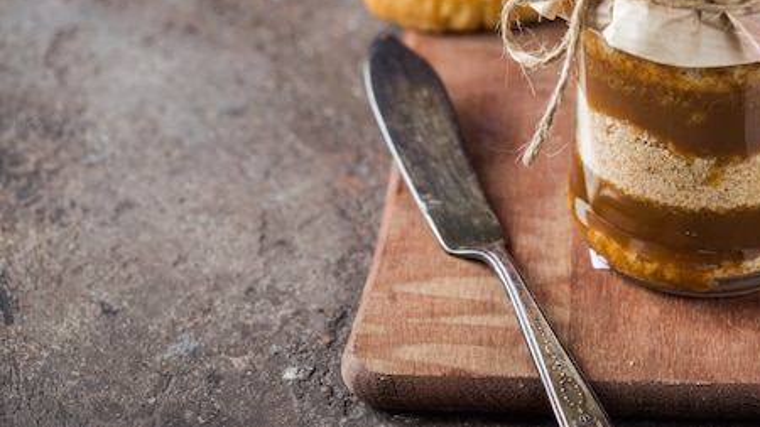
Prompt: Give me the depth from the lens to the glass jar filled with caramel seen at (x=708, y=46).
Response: 464 millimetres

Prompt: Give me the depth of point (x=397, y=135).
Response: 557 millimetres

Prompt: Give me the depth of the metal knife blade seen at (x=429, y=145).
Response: 556 millimetres

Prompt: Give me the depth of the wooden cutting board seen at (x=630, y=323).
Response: 513 millimetres

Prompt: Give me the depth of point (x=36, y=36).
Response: 636 millimetres

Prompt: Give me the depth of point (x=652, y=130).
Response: 488 millimetres

